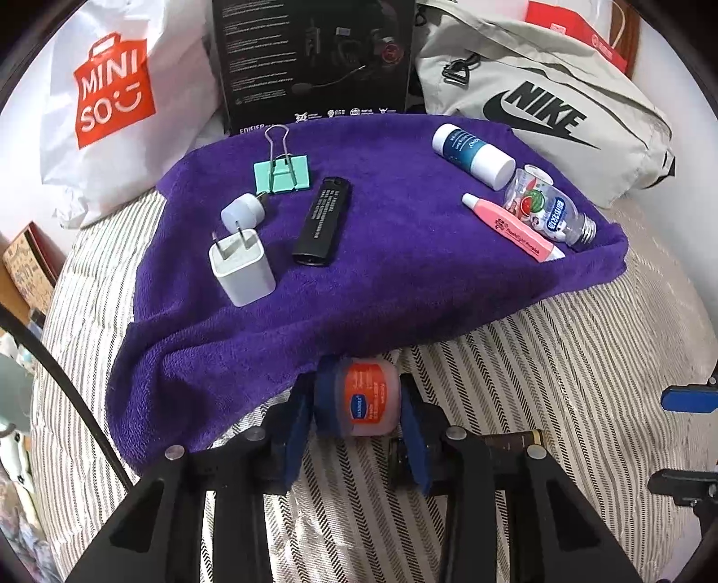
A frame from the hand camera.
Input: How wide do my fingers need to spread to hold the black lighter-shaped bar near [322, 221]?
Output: It's about 2.3 centimeters across.
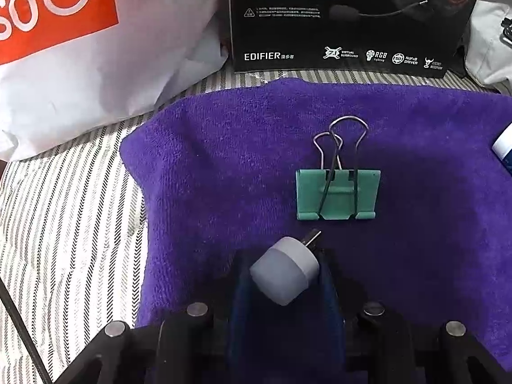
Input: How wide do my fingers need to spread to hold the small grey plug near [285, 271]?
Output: It's about 2.7 centimeters across.
